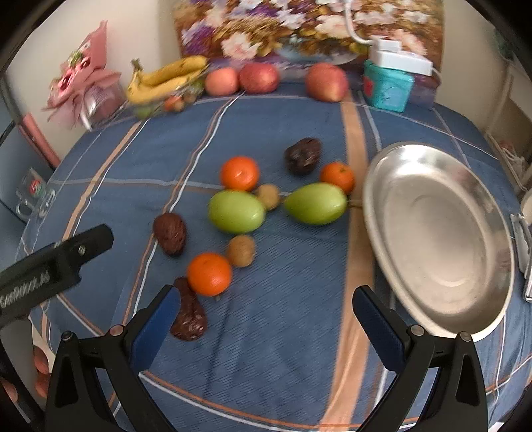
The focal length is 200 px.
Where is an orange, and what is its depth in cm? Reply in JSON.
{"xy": [209, 273], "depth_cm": 14.6}
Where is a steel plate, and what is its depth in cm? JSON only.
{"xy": [438, 233], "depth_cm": 16.3}
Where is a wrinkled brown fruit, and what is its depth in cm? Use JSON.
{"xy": [302, 156], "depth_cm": 19.6}
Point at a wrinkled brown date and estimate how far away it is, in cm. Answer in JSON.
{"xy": [189, 326], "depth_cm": 13.1}
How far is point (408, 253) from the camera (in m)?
0.159
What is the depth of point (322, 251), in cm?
17.2
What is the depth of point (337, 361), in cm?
12.5
